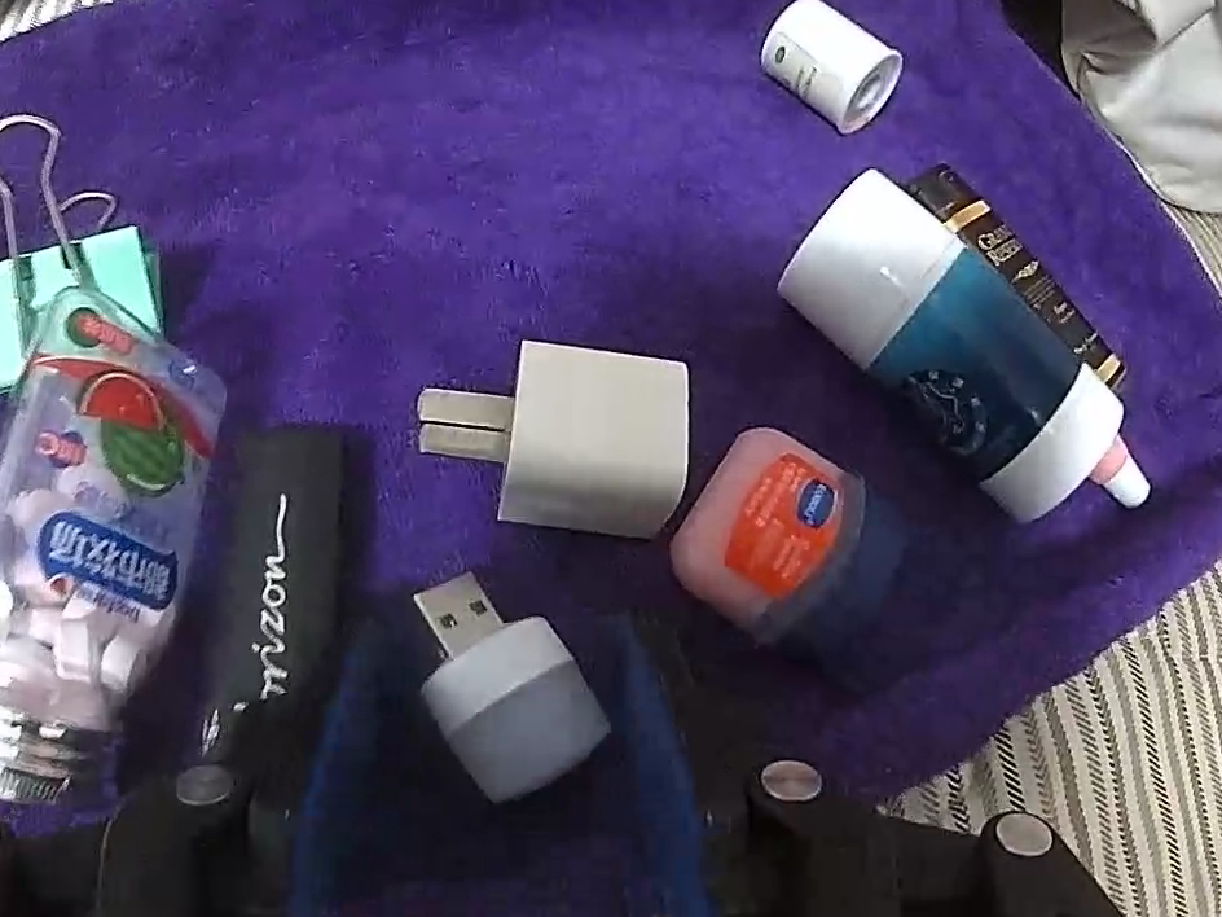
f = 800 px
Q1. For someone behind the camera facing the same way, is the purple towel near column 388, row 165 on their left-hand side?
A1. yes

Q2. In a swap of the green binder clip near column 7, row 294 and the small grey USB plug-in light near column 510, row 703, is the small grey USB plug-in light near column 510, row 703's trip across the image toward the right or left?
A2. left

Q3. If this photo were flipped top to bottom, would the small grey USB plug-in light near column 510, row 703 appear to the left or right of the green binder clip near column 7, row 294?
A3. right

